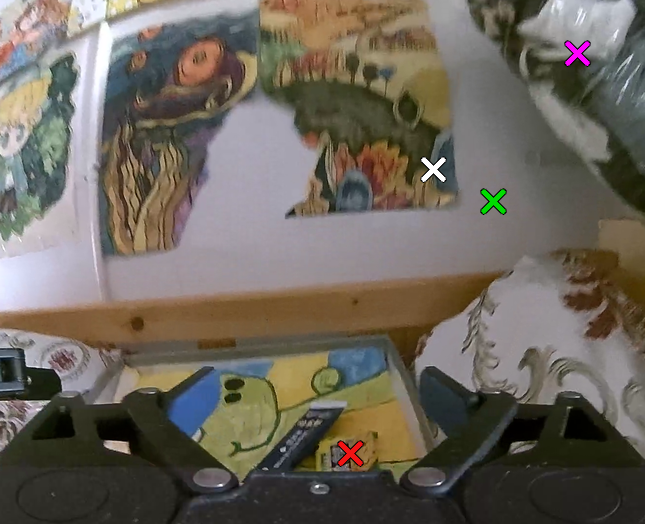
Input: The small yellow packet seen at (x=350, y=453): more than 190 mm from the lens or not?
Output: Yes.
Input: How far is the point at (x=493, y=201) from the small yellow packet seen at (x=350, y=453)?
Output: 394 mm.
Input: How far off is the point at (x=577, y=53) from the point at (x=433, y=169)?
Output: 268 mm.
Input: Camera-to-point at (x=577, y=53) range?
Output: 235 mm.
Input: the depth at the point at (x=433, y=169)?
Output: 482 mm.
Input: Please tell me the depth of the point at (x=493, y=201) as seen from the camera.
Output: 484 mm.
